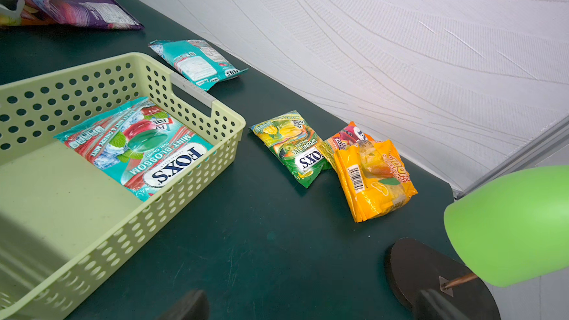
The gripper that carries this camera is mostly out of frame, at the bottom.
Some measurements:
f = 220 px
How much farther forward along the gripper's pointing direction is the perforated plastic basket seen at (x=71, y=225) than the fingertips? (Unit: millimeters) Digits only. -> 137
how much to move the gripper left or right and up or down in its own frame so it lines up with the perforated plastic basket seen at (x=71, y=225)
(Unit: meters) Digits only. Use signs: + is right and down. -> -0.27, 0.07
